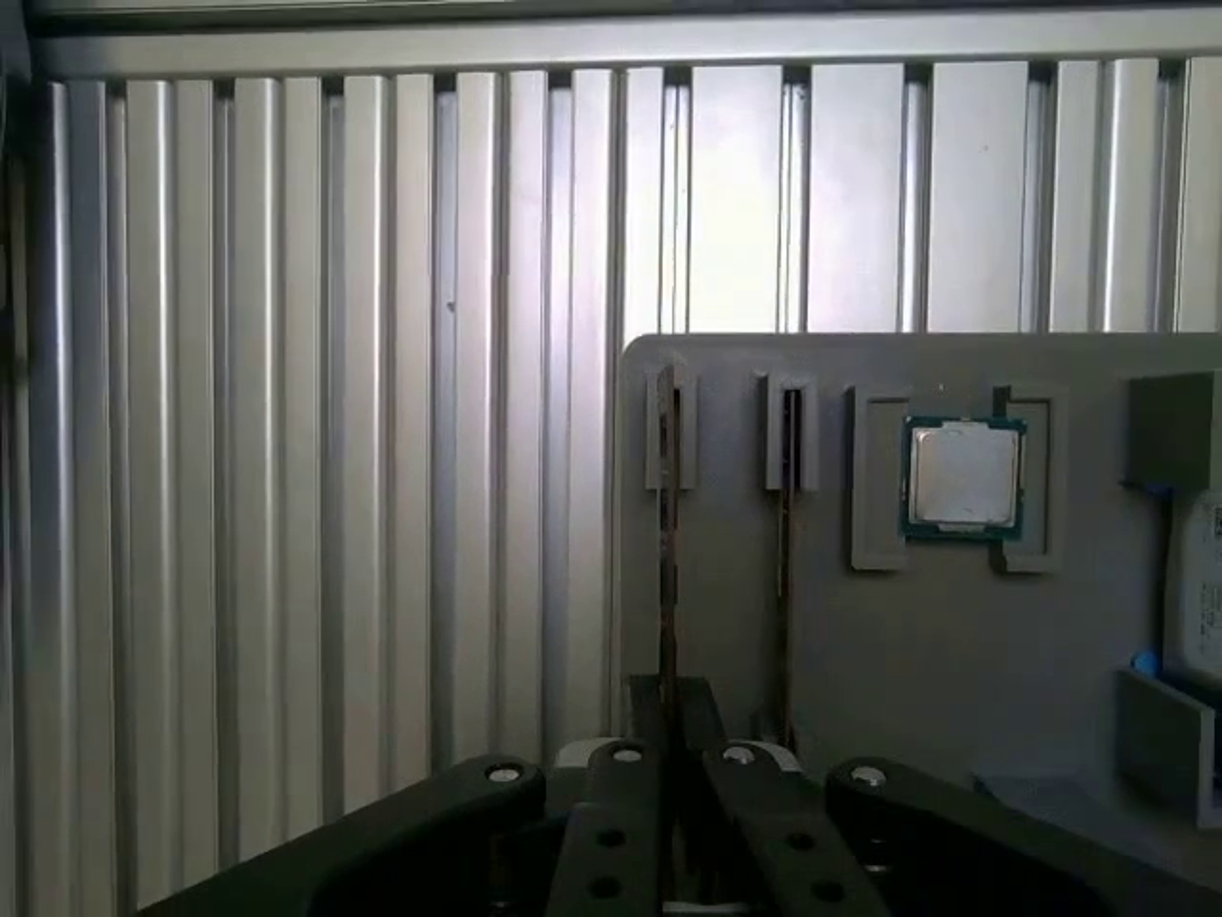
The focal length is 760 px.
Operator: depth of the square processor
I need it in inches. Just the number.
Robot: 9.0
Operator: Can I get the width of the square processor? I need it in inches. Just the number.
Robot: 1.4
